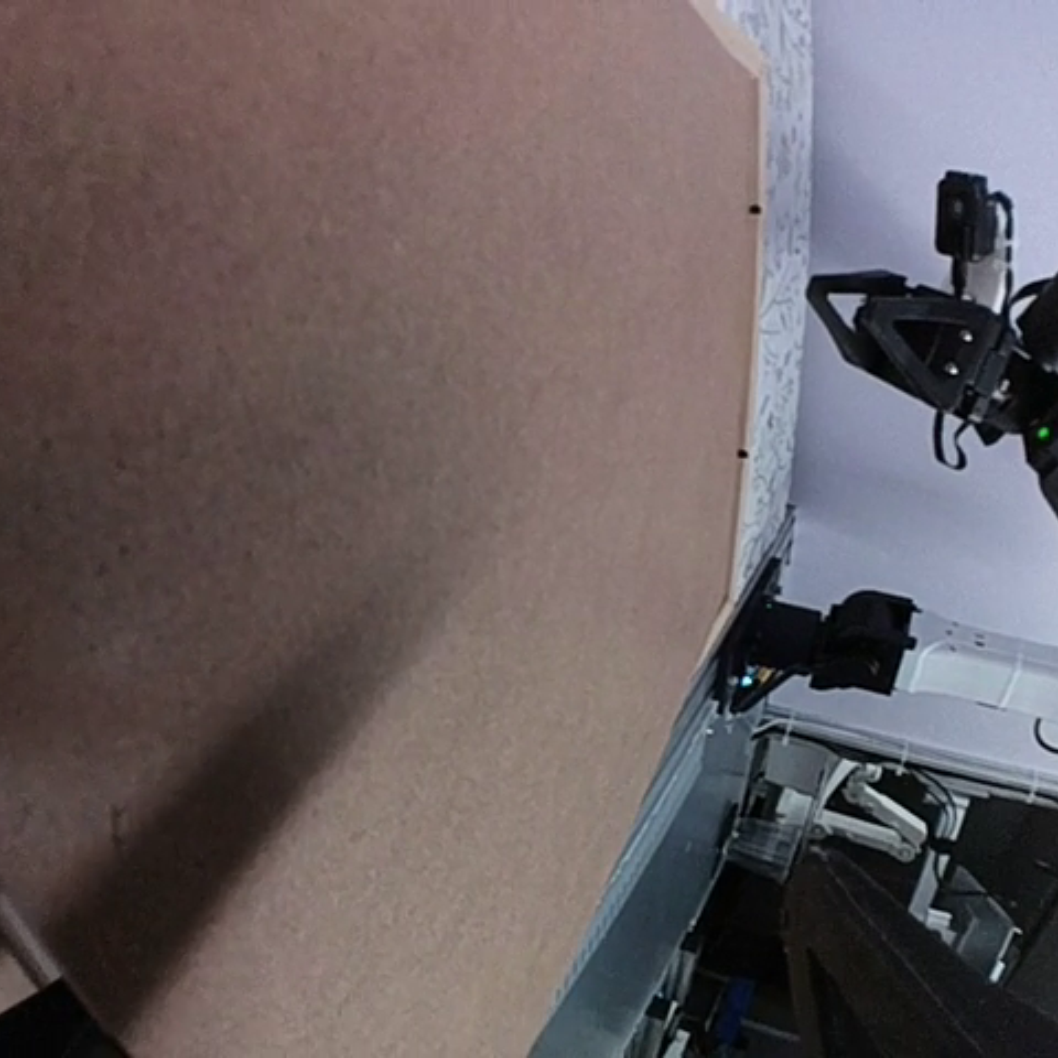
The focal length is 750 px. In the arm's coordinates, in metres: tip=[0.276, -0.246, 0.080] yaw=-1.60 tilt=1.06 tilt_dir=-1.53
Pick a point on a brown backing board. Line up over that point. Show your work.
Brown backing board: at (292, 347)
Where the gripper would land: (241, 759)
Error right in the picture ~ 0.028 m
Error up in the picture ~ 0.065 m
Picture right, in the arm's axes = (cos(yaw), sin(yaw)) = (cos(-1.60), sin(-1.60)) = (-0.029, -1.000)
Picture up, in the arm's axes = (-sin(yaw), cos(yaw)) = (1.000, -0.029)
Move = error right * picture right + error up * picture up = 0.028 * (-0.029, -1.000) + 0.065 * (1.000, -0.029) = (0.064, -0.030) m
Target = tip + move = (0.276, -0.246) + (0.064, -0.030) = (0.340, -0.276) m
Distance to move = sqrt(0.064**2 + (-0.030)**2) = 0.071 m
Lined up to begin with (within 0.02 m)? 0.071 >= 0.02, so no
